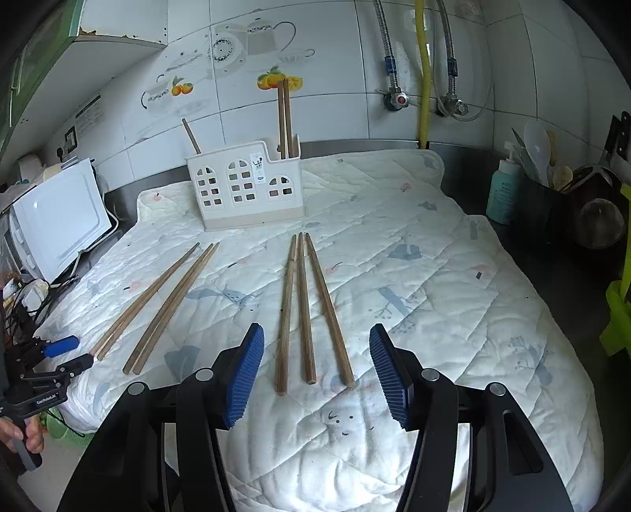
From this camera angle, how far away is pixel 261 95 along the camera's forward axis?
0.428 meters

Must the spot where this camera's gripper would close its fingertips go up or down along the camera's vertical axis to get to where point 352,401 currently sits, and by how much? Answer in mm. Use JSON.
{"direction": "down", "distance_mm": 58}

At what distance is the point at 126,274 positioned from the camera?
1.063ft

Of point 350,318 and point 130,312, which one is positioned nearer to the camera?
point 350,318

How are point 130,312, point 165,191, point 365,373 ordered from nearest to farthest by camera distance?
point 365,373
point 130,312
point 165,191

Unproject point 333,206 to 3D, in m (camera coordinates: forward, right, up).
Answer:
(0.448, 0.035, 0.117)

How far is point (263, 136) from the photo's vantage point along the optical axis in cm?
48.8

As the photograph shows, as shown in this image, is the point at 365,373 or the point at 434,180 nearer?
the point at 365,373

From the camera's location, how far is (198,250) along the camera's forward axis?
1.180 feet

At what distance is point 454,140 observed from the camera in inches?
17.48

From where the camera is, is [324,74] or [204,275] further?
[324,74]

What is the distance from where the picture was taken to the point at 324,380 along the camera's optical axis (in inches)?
6.67

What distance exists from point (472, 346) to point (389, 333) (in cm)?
7.8

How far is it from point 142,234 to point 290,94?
0.461 meters

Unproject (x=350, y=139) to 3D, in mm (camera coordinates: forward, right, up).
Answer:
(477, 79, 283)

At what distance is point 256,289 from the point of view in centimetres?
26.6

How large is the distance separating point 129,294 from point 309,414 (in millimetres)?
304

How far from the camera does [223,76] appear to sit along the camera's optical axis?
1.302 ft

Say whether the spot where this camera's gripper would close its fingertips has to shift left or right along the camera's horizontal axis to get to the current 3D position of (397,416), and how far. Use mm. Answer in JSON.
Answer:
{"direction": "right", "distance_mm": 28}

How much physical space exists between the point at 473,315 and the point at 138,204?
2.582 feet

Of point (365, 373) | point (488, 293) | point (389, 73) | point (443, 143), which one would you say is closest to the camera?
point (365, 373)

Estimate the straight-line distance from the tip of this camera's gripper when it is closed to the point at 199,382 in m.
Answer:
0.072

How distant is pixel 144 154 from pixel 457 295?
2.524 ft

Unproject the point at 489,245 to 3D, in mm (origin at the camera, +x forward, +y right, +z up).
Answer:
(285, 253, 32)

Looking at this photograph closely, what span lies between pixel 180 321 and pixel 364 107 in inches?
20.53

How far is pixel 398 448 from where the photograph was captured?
11.7cm

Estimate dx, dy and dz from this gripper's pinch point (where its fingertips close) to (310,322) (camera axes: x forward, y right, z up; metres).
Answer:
(0.088, -0.005, -0.013)
